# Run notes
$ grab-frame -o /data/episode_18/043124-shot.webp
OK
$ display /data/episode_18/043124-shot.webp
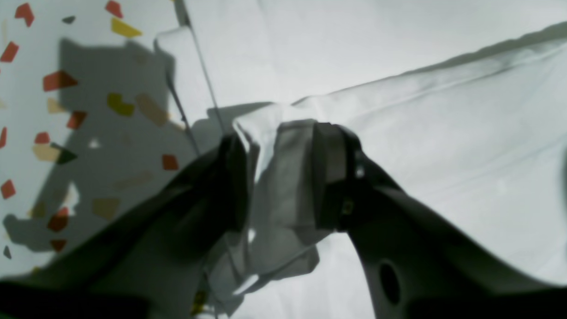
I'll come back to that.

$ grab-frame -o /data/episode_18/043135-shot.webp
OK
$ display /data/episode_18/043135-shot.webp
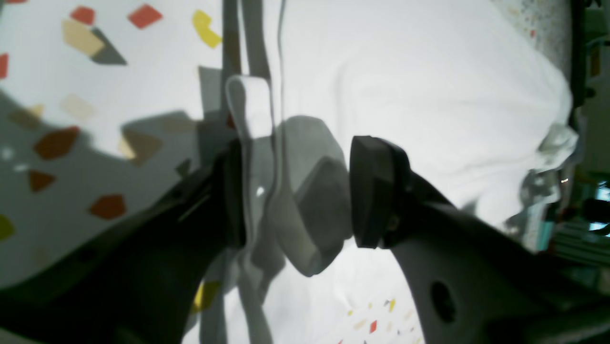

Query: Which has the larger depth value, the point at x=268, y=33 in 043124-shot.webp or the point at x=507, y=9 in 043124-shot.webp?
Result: The point at x=507, y=9 in 043124-shot.webp
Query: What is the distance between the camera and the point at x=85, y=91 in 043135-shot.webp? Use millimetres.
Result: 76 mm
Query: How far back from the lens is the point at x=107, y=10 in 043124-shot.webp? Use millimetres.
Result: 117 mm
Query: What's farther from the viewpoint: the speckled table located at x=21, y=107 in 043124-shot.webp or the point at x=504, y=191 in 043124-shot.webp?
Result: The point at x=504, y=191 in 043124-shot.webp
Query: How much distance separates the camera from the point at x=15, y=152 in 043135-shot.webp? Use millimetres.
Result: 68 mm
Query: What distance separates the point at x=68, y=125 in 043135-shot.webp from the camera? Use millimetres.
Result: 74 mm
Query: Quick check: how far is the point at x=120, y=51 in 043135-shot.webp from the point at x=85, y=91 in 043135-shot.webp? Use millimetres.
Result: 16 mm
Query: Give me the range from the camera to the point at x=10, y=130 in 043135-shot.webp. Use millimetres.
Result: 67 mm
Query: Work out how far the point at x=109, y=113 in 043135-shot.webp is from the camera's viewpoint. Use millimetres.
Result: 80 mm
